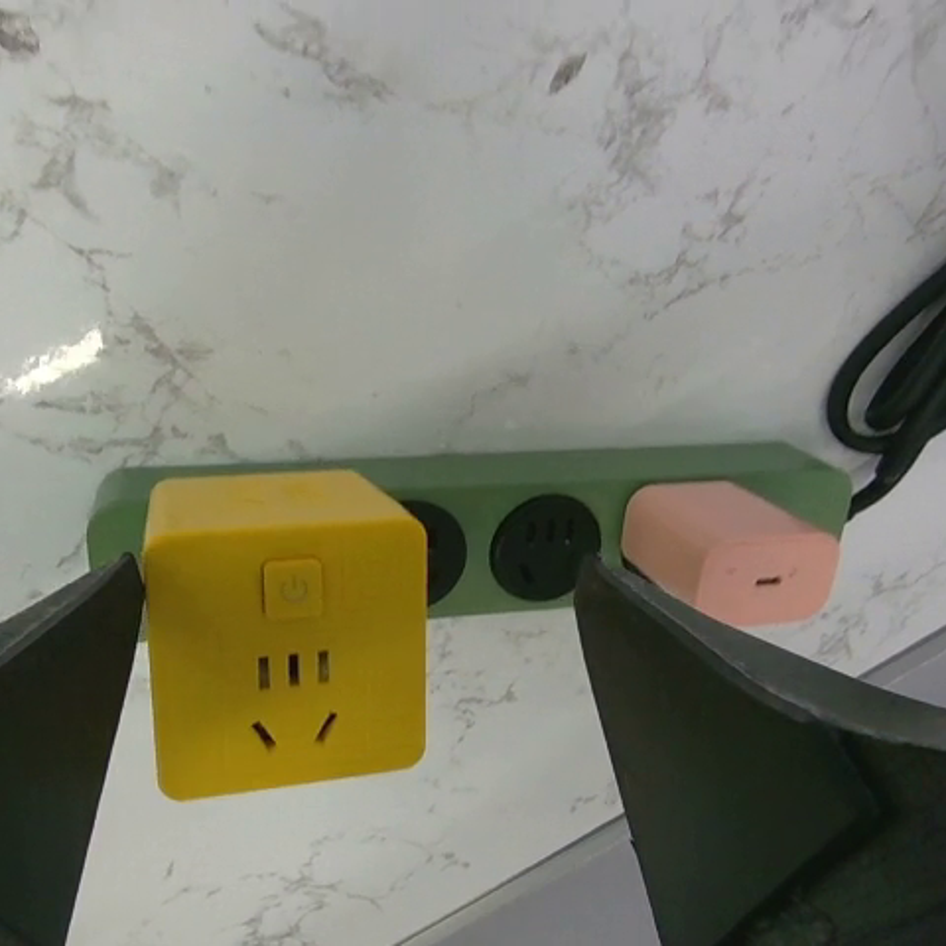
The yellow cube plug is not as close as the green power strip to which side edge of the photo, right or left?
right
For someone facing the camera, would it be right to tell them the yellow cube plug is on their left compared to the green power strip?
no
